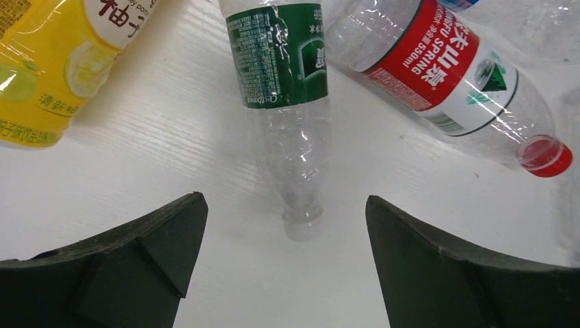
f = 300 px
How far is the surface at <166, 235> from where the picture was taken, in inches? Leave out the unit.
4.1
Work out how far the surface at <345, 242> is from the camera's viewpoint. (Unit: inches) Leave out the unit.
11.4
Which has the larger distance to the camera, the surface at <116, 235> or the surface at <345, 128>?
surface at <345, 128>
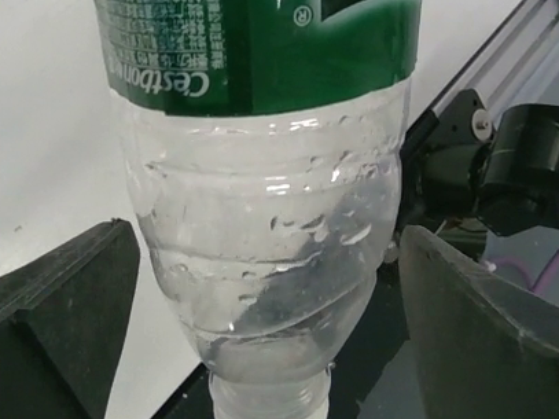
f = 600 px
How far is the surface at <491, 353> from where the picture was taken, in inches? Leave out the unit.
3.4
Work out how far the surface at <230, 394> is from the camera's viewpoint. (Unit: inches) Leave out the unit.
5.7
Which has the larger distance to the camera, the surface at <267, 89> or the surface at <160, 394>?
surface at <160, 394>
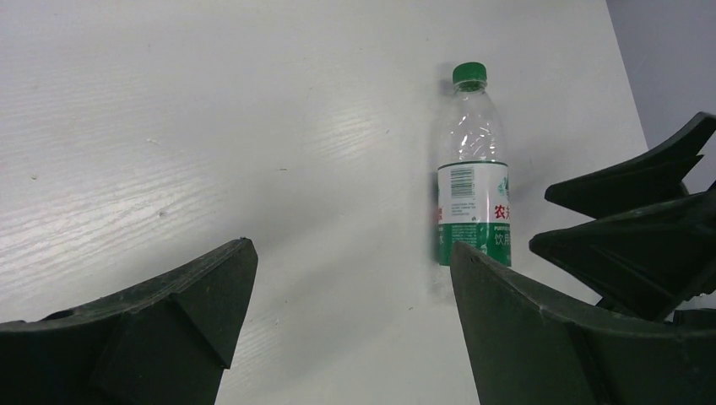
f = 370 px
How far is the surface at <673, 89> from where the picture was taken, in inches? Leave out the unit.
22.5
Work out how far the surface at <340, 23> is from the camera's viewpoint. (Unit: inches) Leave out the unit.
12.9
Which has the larger distance to the camera, the surface at <284, 272> or the surface at <686, 287>?
surface at <284, 272>
